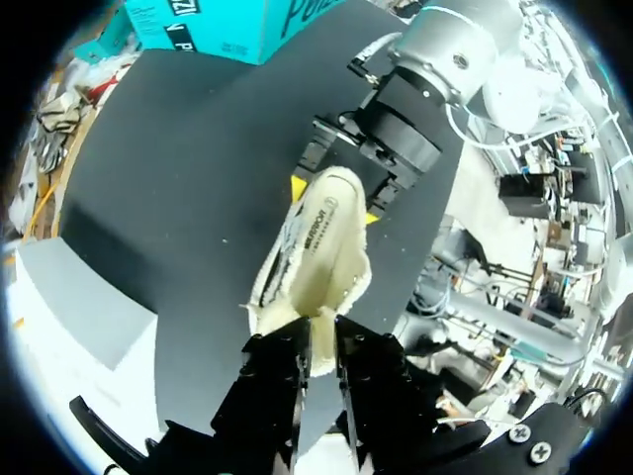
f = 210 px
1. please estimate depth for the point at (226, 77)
~8.2 in.
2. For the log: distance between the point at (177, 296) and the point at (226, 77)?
~12.6 in.
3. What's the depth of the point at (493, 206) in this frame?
~63.8 in.
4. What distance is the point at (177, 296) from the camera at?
~9.1 in.
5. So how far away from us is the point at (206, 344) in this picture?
~9.8 in.
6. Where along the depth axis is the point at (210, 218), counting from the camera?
~9.3 in.
